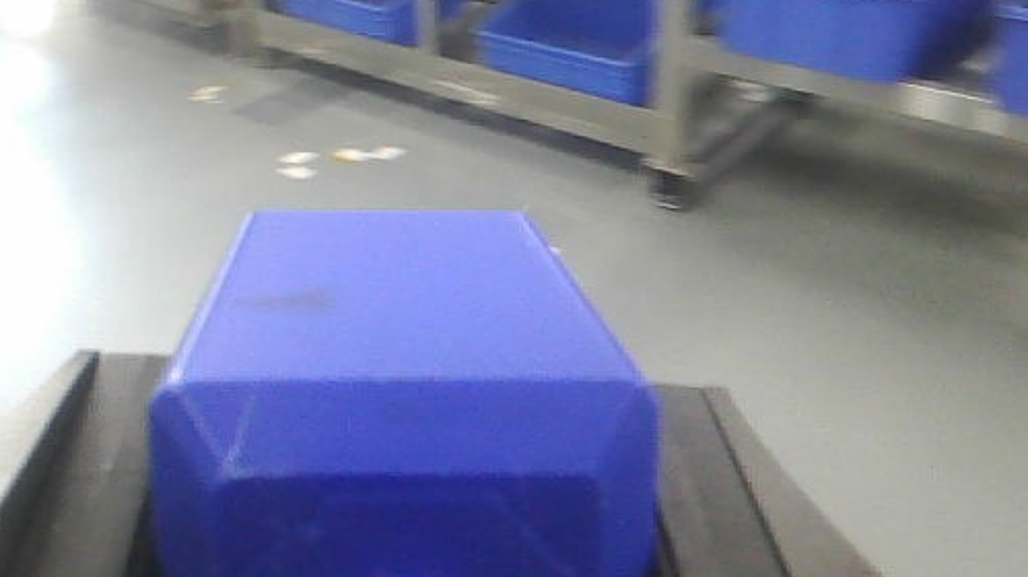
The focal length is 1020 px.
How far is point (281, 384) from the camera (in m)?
0.086
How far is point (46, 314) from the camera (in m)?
1.967
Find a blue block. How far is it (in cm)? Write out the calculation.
Pixel: (404, 431)
Edges: (153, 487), (654, 487)
Size in pixels = 654 - 153 = 501 px
Actual size: about 4.2 cm
Depth = focal length * actual size / size in pixels = 1020 * 4.2 / 501 = 8.6 cm
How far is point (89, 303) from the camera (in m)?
1.997
